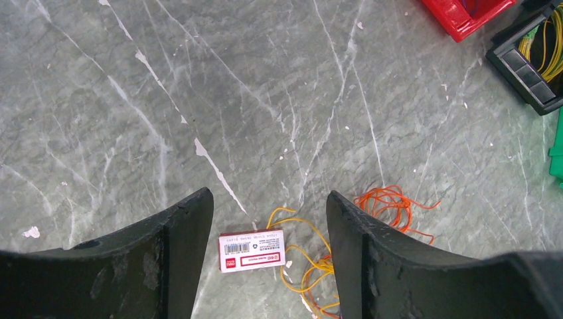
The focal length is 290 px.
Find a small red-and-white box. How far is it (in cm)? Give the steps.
Position in the image: (251, 249)
Edge pixels: (219, 253), (284, 247)
Span in the image = sqrt((284 - 219)**2 + (253 - 247)**2) = 65 px
True span ~ 6.9 cm
Depth = focal length * true span / span in the image = 290 * 6.9 / 65 = 30.8 cm
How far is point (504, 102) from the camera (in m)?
0.420
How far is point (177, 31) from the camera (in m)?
0.326
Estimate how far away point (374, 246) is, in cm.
7.7
